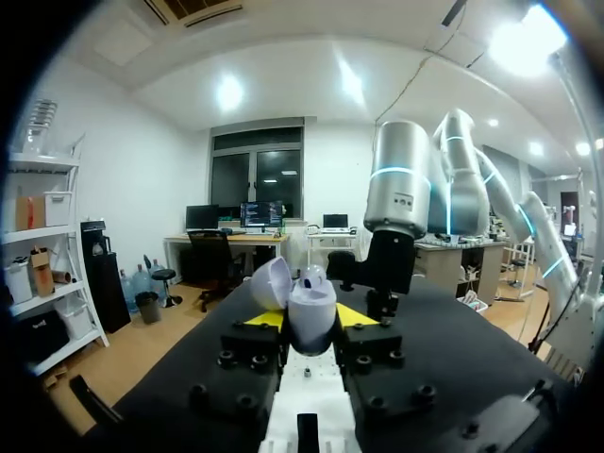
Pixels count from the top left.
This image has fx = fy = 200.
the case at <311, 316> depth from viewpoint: 3.7 inches
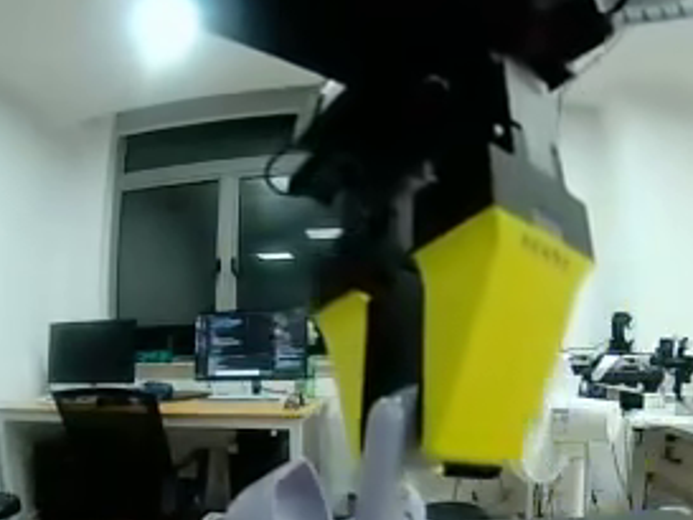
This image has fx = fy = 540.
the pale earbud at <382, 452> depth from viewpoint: 3.3 inches
